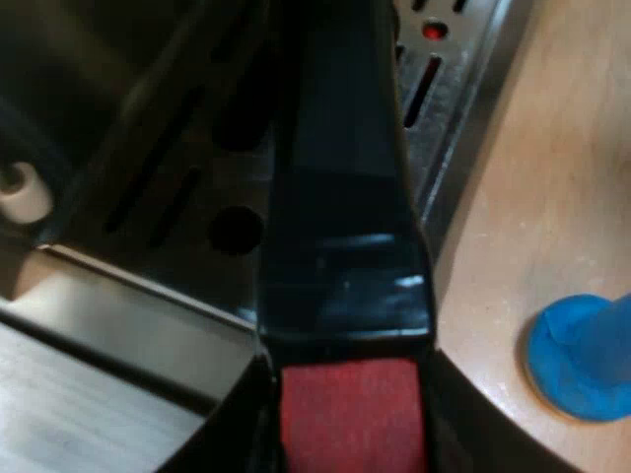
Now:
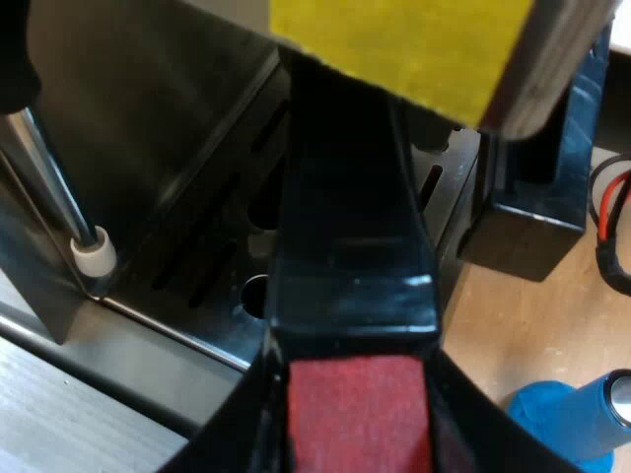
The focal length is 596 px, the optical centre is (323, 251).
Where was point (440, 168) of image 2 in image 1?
[438, 59]
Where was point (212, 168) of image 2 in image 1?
[167, 85]
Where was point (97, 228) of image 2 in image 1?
[16, 166]
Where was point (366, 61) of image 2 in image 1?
out of view
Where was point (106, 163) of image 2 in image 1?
[15, 86]
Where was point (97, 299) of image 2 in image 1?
[42, 248]
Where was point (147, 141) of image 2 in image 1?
[69, 56]
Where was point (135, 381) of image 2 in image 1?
[95, 337]
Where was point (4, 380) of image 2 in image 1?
out of view
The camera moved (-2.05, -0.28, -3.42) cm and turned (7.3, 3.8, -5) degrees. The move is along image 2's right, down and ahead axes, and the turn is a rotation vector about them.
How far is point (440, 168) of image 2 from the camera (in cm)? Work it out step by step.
Same point in image 1: (438, 59)
Lens distortion: small
Without the rotation = (438, 59) rotated by (-7.3, -3.8, 5) degrees = (407, 150)
Shift in x = 407 − 440 = -33 px
Pixels from centre = 407 − 323 = 84 px
Depth = (focal length × move right − pixels from centre × move ahead) / shift = (596 × (-2.05) − 84 × (-3.42)) / (-33) = (-1221.8 − (-287.28)) / (-33) = -934.52 / (-33) = 28.3 cm
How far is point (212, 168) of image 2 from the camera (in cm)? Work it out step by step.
Same point in image 1: (167, 85)
Lens distortion: small
Without the rotation = (167, 85) rotated by (-7.3, -3.8, 5) degrees = (141, 148)
Shift in x = 141 − 212 = -71 px
Pixels from centre = 141 − 323 = -182 px
Depth = (focal length × move right − pixels from centre × move ahead) / shift = (596 × (-2.05) − (-182) × (-3.42)) / (-71) = (-1221.8 − 622.44) / (-71) = -1844.24 / (-71) = 26.0 cm
